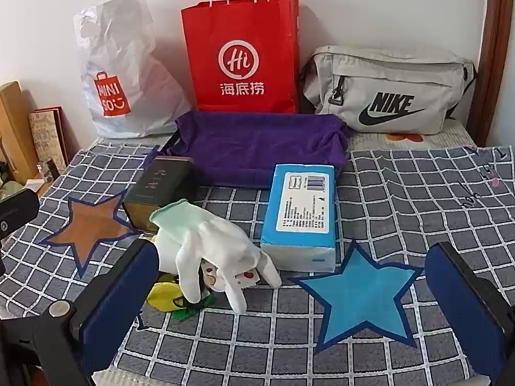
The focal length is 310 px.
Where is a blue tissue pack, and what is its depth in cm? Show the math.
Position in the image: (299, 236)
Edges: (265, 217), (335, 219)
Size in pixels = sqrt((335 - 265)^2 + (219 - 217)^2) = 70 px
Real size: about 9.0 cm
Depth = focal length * real size / size in pixels = 310 * 9.0 / 70 = 39.9 cm
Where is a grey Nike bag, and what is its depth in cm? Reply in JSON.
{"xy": [409, 89], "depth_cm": 62.1}
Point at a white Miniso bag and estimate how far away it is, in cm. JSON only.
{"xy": [131, 94], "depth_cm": 58.6}
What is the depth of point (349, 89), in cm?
64.1
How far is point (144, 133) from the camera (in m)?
0.660
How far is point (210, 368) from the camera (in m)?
0.270
